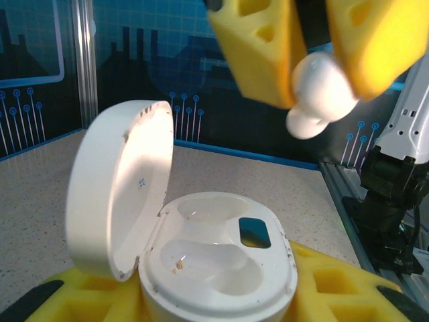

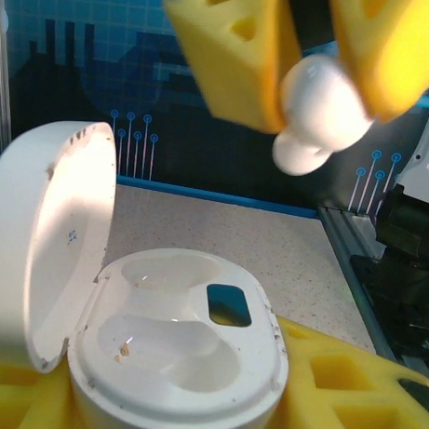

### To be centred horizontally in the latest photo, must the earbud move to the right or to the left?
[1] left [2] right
[1]

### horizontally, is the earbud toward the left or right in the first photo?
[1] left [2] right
[2]

